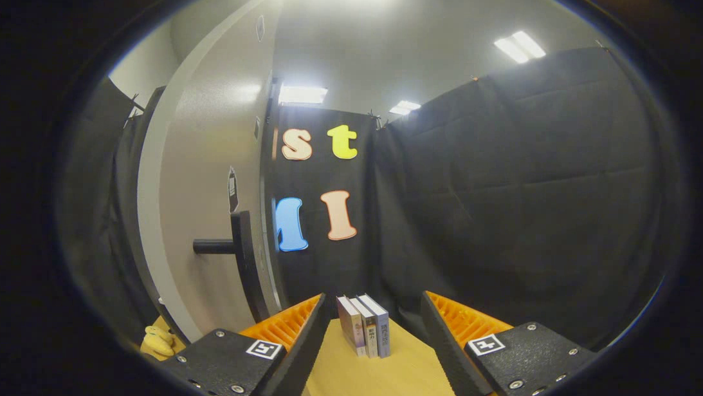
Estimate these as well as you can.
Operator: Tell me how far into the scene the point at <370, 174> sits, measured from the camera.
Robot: The point at <370, 174> is at a depth of 117.6 cm.
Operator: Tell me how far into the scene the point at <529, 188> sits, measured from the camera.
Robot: The point at <529, 188> is at a depth of 46.9 cm.
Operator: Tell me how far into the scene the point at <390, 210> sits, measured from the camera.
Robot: The point at <390, 210> is at a depth of 109.6 cm.
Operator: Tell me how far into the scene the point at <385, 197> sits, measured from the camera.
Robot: The point at <385, 197> is at a depth of 112.1 cm.
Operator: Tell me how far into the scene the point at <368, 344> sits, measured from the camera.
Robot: The point at <368, 344> is at a depth of 44.2 cm.
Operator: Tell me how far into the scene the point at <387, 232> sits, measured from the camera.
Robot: The point at <387, 232> is at a depth of 108.6 cm.
